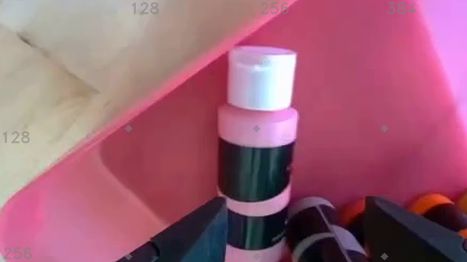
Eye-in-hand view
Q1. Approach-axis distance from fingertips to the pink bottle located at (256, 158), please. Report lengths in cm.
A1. 3

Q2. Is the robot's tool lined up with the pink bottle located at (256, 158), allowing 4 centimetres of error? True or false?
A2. true

